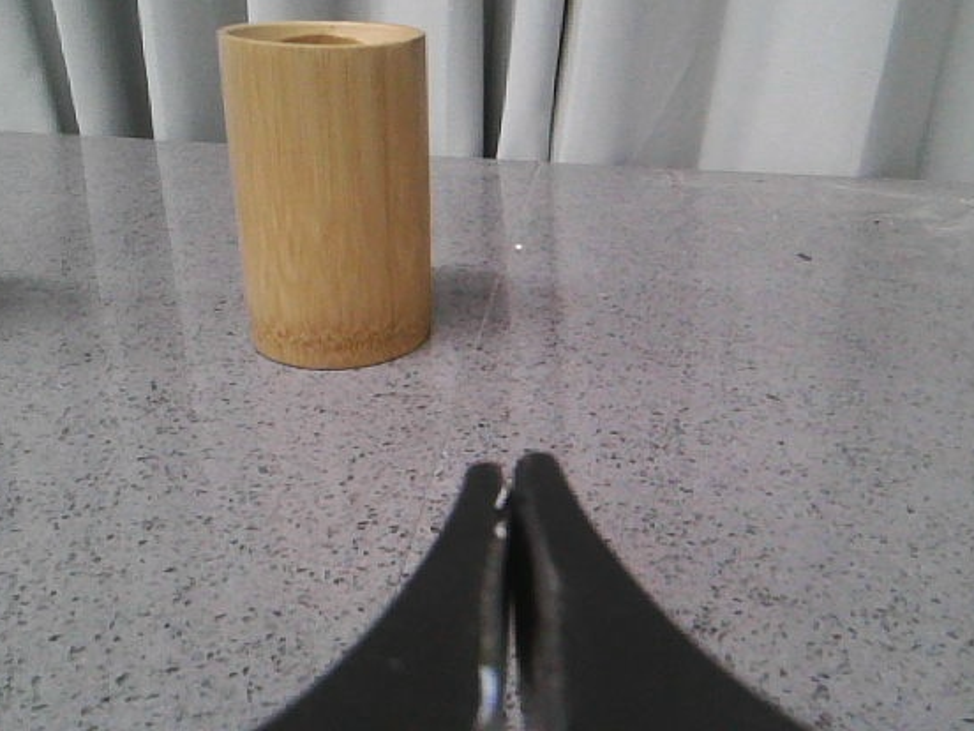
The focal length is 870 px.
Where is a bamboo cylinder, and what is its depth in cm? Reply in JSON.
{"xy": [323, 191], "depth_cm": 32.1}
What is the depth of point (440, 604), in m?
0.078
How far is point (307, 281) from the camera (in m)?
0.335
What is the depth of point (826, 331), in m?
0.404
